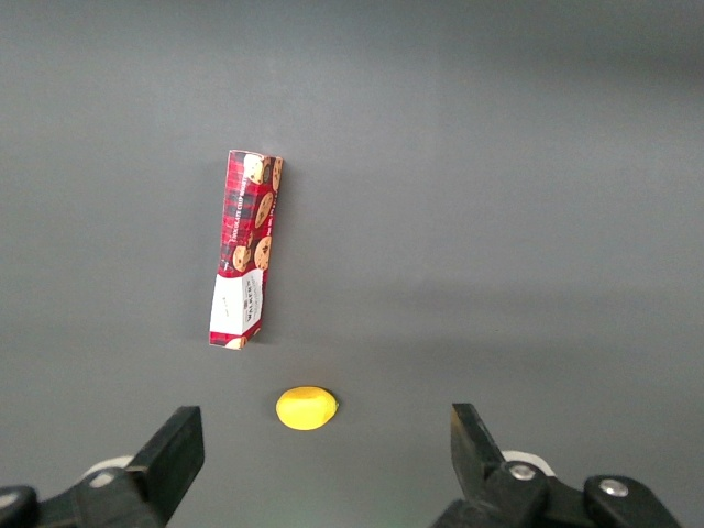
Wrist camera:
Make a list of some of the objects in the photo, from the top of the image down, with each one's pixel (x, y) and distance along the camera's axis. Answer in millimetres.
red cookie box: [252, 179]; 465 mm
yellow lemon: [307, 407]; 567 mm

